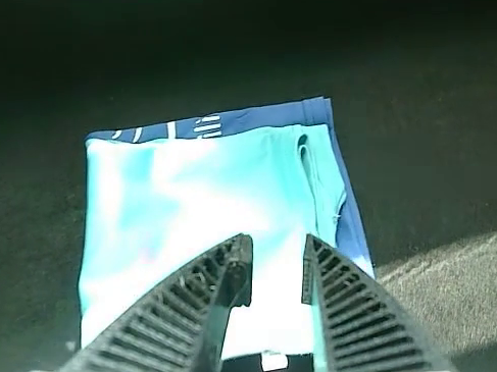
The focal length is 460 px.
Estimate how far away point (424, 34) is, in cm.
43.3
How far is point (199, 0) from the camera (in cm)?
41.2
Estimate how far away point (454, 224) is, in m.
0.371
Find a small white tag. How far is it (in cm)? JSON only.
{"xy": [269, 360], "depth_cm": 31.3}
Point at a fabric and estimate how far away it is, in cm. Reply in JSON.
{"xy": [167, 198], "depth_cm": 30.6}
